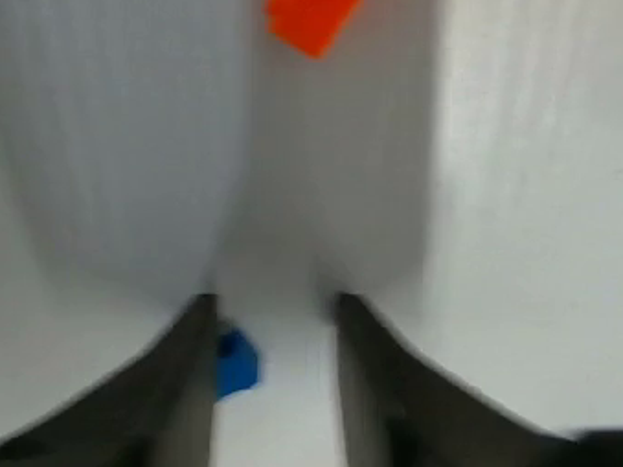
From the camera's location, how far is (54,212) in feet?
0.451

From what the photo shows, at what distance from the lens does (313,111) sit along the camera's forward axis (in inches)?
5.02

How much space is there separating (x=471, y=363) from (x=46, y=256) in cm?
9.3

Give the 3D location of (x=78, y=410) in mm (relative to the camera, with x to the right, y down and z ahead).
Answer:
(-28, 21, 87)

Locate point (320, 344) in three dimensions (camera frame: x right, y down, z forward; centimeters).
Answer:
(0.2, 2.4, 15.7)

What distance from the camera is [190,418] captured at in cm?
9.2

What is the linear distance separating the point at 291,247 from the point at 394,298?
2.5cm

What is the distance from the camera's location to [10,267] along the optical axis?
0.144 metres

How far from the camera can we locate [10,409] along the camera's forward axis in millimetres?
166

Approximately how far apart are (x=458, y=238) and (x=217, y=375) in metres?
0.058

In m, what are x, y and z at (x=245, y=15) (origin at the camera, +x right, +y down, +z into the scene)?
(-0.011, -0.036, 0.118)

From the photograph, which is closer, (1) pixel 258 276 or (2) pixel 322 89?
(2) pixel 322 89

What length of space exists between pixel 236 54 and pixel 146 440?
0.069 m

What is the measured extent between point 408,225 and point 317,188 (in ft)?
0.065

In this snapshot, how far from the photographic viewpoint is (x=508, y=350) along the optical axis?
0.523 feet

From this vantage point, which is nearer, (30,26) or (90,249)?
(30,26)

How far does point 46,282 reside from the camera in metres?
0.147

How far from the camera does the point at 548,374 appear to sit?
16.3cm

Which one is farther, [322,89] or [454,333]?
[454,333]

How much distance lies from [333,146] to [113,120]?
0.131 feet

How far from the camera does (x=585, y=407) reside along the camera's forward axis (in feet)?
0.557
